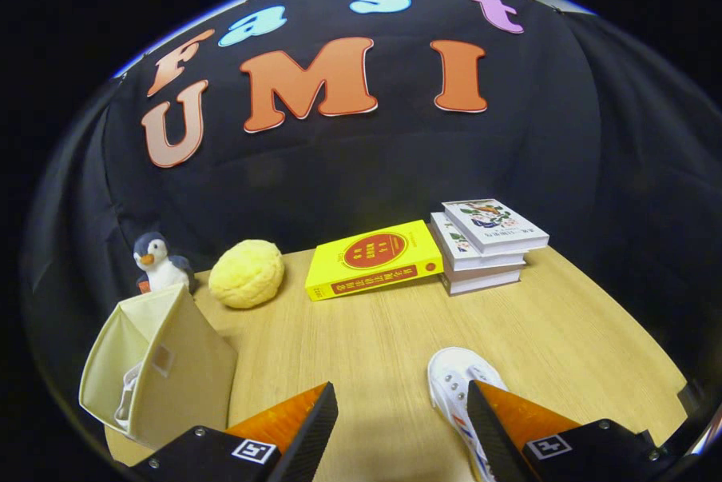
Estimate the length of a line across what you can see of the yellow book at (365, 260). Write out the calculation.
True size ~ 26.3 cm
Edge pixels: (307, 274), (436, 244)
Size in pixels = sqrt((436 - 307)**2 + (274 - 244)**2) = 132 px
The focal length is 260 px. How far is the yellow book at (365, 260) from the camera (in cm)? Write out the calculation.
Distance = focal length * true size / size in pixels = 260 * 26.3 / 132 = 51.8 cm
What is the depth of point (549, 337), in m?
0.35
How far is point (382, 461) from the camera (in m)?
0.23
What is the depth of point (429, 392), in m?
0.31
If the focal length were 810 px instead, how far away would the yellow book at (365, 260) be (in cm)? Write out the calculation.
Distance = focal length * true size / size in pixels = 810 * 26.3 / 132 = 161.4 cm
